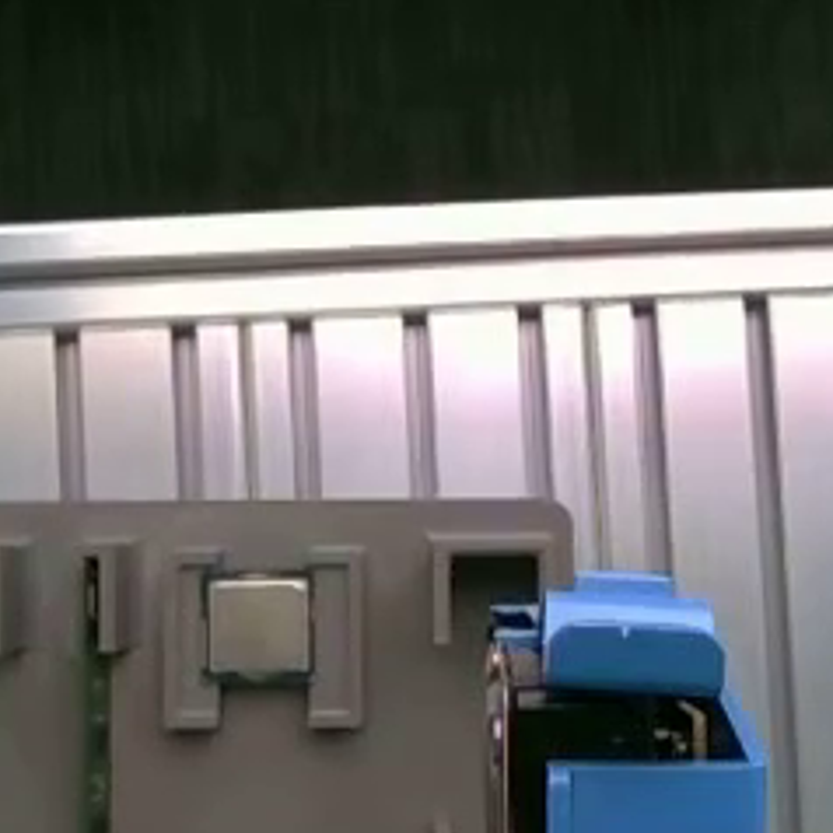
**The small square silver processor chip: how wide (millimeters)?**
approximately 33 mm

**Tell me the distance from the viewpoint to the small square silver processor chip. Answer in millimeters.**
approximately 446 mm

